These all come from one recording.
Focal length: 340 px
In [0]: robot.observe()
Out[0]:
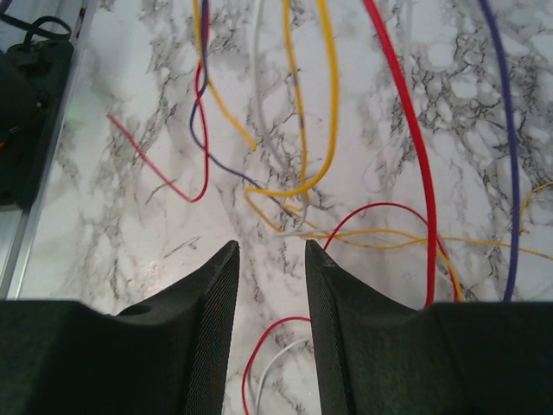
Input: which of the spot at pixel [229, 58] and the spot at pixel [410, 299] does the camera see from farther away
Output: spot at pixel [229, 58]
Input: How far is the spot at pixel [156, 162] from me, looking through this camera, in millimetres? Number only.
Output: 285
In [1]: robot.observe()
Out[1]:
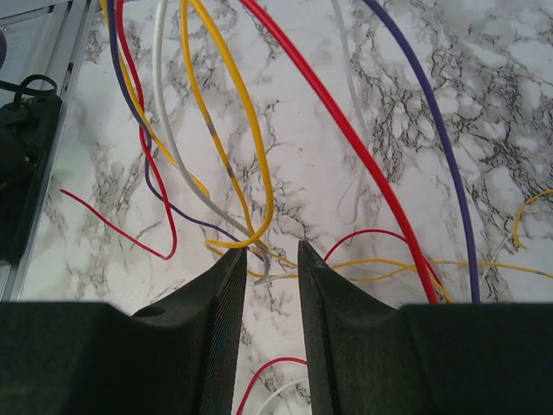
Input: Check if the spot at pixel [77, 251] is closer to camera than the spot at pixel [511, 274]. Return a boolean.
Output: false
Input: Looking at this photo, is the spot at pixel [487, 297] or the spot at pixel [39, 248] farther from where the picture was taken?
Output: spot at pixel [39, 248]
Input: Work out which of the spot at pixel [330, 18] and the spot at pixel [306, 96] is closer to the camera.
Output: spot at pixel [306, 96]
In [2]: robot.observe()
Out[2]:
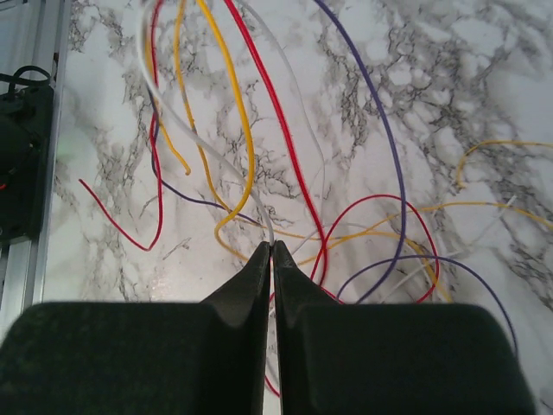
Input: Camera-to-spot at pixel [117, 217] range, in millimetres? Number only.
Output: 308
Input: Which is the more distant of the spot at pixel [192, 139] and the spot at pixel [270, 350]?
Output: spot at pixel [192, 139]
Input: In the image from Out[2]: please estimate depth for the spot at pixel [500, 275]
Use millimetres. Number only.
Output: 242
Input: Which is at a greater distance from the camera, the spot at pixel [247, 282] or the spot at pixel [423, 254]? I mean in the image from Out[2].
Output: spot at pixel [423, 254]
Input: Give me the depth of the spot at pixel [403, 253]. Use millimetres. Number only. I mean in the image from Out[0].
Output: 232
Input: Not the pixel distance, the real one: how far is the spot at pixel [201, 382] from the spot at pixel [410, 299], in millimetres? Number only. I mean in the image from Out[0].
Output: 175
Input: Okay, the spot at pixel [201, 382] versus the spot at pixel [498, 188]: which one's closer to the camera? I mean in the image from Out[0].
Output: spot at pixel [201, 382]
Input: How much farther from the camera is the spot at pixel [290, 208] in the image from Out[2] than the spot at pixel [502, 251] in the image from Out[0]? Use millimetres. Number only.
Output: 62
